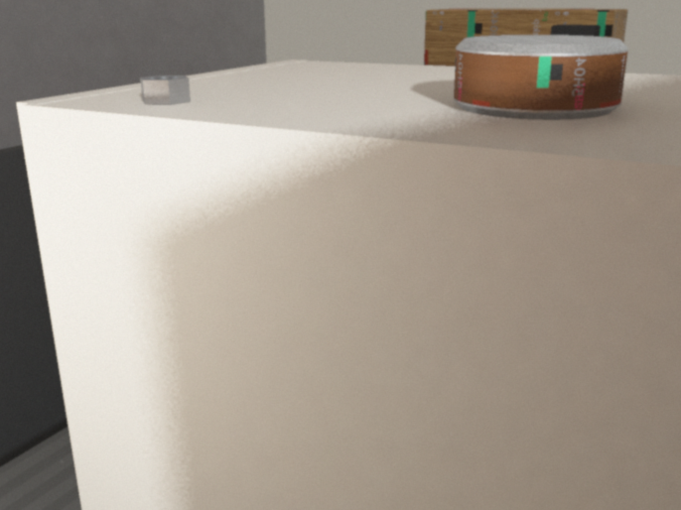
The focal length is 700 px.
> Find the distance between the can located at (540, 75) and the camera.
about 326mm
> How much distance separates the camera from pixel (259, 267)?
about 351mm
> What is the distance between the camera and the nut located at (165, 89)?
about 388mm
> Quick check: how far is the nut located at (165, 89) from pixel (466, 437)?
about 244mm
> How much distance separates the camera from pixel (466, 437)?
about 324mm
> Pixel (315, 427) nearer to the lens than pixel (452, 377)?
no
